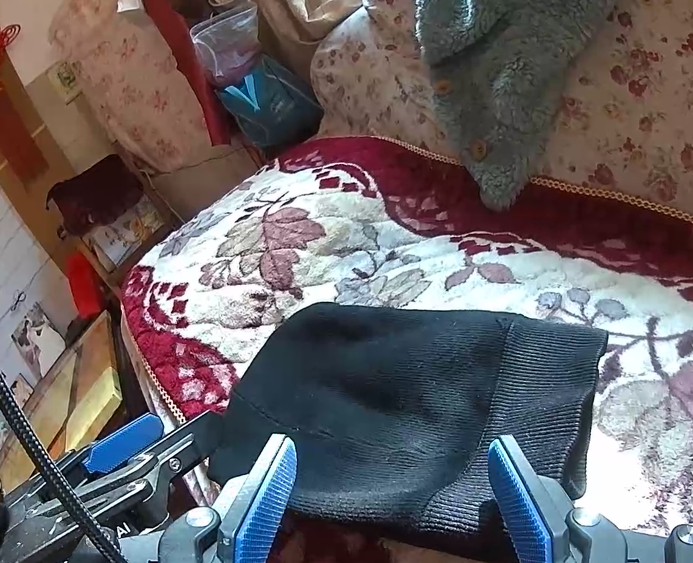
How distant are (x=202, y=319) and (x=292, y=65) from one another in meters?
0.847

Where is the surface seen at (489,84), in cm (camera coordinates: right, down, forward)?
(17.3, -26.3, 41.2)

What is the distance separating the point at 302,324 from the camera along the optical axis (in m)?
0.285

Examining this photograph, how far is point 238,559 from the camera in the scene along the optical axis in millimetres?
60

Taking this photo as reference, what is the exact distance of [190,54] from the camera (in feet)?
2.532

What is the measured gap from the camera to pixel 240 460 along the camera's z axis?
214 mm

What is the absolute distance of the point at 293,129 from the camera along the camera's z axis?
102.4 cm

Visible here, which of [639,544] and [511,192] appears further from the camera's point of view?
[511,192]

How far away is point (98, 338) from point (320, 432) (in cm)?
105.0

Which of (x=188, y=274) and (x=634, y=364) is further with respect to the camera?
(x=188, y=274)

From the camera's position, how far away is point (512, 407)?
14.5 cm

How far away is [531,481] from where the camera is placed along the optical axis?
0.252 ft

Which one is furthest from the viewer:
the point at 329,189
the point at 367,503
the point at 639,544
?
the point at 329,189

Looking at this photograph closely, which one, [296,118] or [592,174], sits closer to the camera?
[592,174]

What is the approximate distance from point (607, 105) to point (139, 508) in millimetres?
520

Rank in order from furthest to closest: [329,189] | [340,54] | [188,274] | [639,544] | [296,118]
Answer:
[296,118] > [340,54] > [329,189] > [188,274] > [639,544]

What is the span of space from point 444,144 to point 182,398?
1.633 feet

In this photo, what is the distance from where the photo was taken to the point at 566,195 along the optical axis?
0.385 meters

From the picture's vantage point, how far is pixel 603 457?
0.151m

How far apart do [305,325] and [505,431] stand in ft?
0.586

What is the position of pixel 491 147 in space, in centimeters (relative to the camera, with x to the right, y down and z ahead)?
(17.9, -17.9, 43.6)

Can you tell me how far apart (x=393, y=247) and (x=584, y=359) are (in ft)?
1.231

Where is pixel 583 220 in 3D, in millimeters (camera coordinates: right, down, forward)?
(266, -82, 365)
